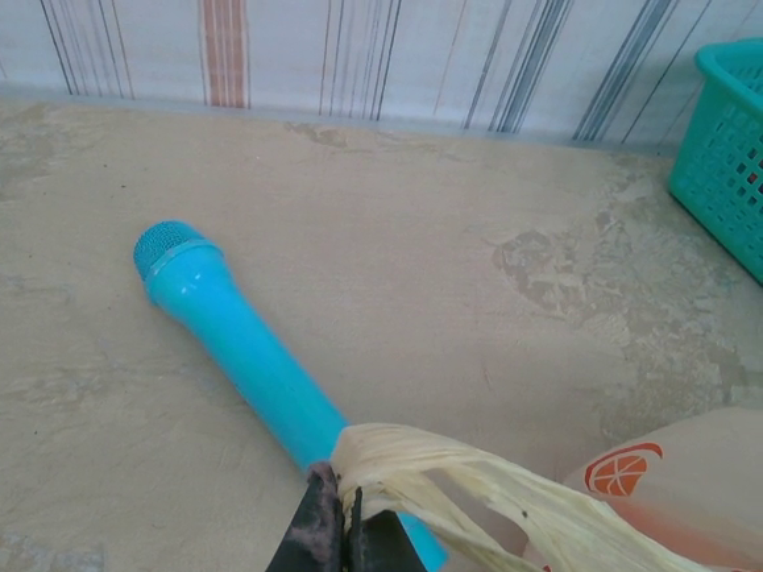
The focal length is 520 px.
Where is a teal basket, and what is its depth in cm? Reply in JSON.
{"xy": [717, 171], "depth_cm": 38.1}
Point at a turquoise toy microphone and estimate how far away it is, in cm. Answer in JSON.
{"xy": [185, 273], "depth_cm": 27.8}
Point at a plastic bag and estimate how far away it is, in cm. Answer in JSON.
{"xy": [623, 560], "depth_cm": 8.7}
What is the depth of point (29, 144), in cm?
39.1
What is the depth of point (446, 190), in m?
0.409
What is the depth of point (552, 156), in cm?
45.3
